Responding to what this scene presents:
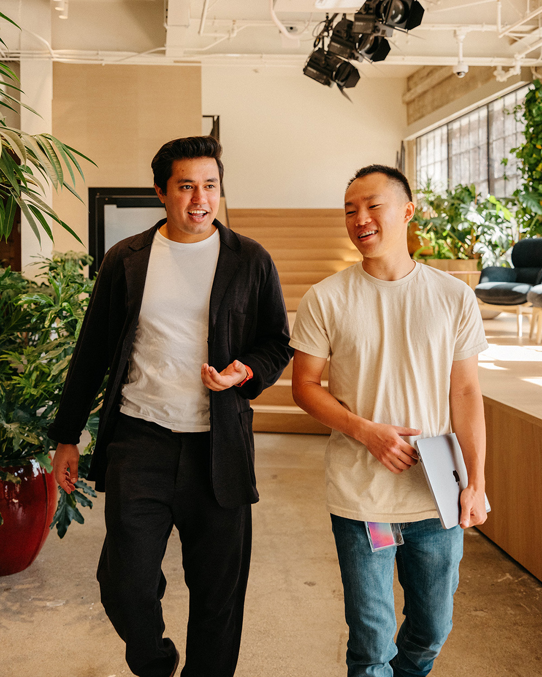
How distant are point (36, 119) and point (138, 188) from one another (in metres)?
1.35

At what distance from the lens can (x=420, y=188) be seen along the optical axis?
492 inches

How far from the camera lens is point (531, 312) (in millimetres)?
6430

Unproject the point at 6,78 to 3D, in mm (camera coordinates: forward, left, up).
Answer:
(7598, 3246, 3186)

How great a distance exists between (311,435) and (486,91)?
272 inches

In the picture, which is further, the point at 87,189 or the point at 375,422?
the point at 87,189

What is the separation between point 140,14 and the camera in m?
7.47

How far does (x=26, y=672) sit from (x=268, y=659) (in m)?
0.80

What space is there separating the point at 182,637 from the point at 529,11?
7.64 m

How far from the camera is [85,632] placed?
231cm

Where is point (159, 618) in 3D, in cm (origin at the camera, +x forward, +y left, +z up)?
(166, 30, -75)

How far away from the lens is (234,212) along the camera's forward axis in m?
11.7

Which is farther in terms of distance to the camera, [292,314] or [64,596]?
[292,314]

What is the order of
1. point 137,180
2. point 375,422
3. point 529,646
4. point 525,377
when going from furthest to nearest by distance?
point 137,180
point 525,377
point 529,646
point 375,422

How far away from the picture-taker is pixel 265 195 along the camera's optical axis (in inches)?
518

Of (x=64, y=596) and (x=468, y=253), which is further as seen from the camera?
(x=468, y=253)

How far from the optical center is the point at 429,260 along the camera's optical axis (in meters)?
8.93

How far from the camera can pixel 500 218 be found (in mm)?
8891

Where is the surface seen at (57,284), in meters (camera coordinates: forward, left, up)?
(2.70, 0.93, 0.23)

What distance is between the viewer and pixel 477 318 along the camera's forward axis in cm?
149

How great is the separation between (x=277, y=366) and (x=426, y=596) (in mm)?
664

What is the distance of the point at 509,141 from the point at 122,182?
6.02 metres

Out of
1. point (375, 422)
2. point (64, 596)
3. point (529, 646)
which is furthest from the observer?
point (64, 596)
